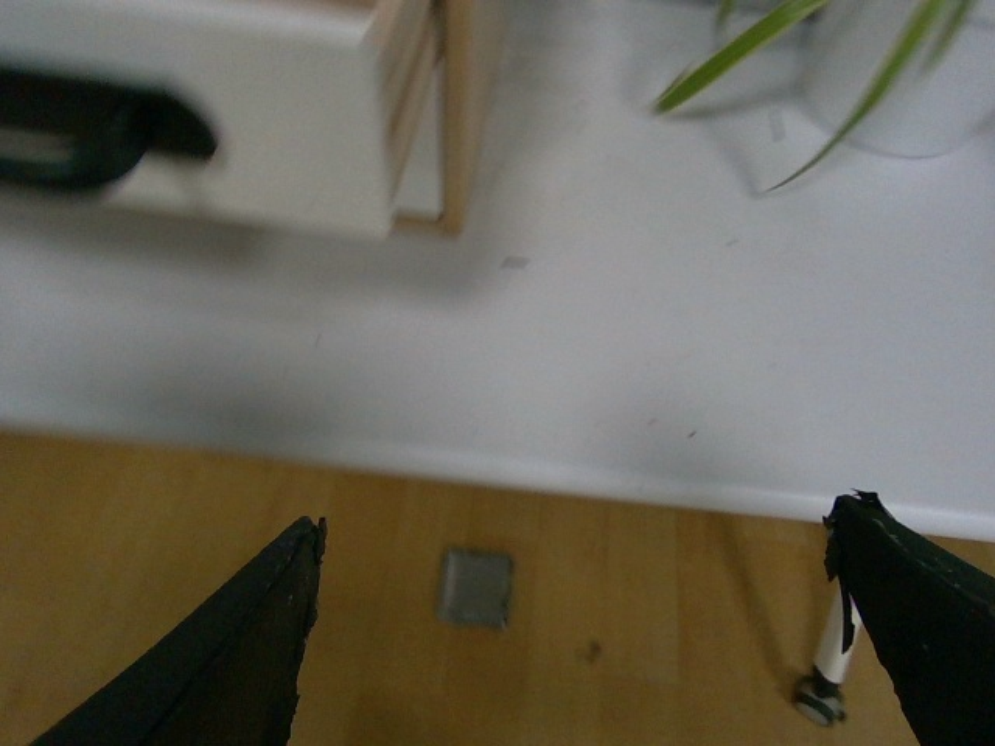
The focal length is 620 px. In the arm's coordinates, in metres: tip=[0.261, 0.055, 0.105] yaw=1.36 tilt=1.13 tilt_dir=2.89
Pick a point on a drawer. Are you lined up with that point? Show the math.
Drawer: pixel (308, 89)
Where the gripper would land, going straight down: (468, 693)
Offset right in the picture ≈ -0.063 m
Offset up in the picture ≈ 0.129 m
Picture right, in the arm's axes = (cos(yaw), sin(yaw)) = (cos(1.36), sin(1.36)) = (0.209, 0.978)
Picture up, in the arm's axes = (-sin(yaw), cos(yaw)) = (-0.978, 0.209)
Move = offset right × picture right + offset up × picture up = -0.063 × (0.209, 0.978) + 0.129 × (-0.978, 0.209) = (-0.139, -0.035) m
Goal = tip + move = (0.261, 0.055) + (-0.139, -0.035) = (0.122, 0.020) m
Length of the move = √((-0.139)² + (-0.035)²) = 0.143 m
Lined up (within 0.02 m)? 0.143 ≥ 0.02, so no
